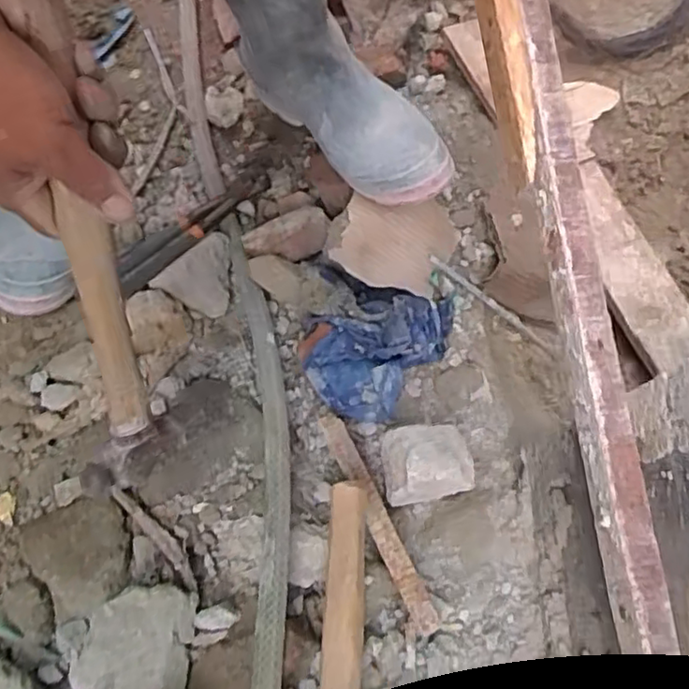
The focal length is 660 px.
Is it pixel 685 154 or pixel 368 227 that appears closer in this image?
pixel 368 227

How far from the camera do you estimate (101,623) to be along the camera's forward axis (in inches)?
19.46

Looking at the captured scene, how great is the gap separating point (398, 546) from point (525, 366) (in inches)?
11.48

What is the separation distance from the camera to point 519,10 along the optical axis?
1.440 feet

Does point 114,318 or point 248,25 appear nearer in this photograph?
point 114,318

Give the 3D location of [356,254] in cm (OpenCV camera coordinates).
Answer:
(1.1, -8.8, 64.4)

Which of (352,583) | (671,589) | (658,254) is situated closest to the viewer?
(671,589)

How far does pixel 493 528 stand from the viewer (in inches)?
21.79

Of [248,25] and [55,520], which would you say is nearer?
[55,520]

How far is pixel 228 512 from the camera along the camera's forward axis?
22.07 inches

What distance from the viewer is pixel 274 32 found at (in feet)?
1.929

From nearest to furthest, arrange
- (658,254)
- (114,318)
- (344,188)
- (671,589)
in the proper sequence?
(671,589) → (114,318) → (344,188) → (658,254)

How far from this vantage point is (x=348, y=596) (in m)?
0.484

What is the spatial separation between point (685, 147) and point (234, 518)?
74.5 cm

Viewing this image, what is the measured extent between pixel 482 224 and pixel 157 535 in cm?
46.2

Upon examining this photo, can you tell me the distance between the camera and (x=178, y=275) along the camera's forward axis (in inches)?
24.55

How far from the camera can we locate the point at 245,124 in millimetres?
775

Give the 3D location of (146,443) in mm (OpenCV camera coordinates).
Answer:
(-136, 68, 454)

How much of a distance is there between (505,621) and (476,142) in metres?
0.524

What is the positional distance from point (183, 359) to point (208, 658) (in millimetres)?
261

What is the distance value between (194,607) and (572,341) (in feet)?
1.143

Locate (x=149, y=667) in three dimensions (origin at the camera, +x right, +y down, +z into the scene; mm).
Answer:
(-142, 236, 481)

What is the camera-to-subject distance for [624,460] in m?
0.370
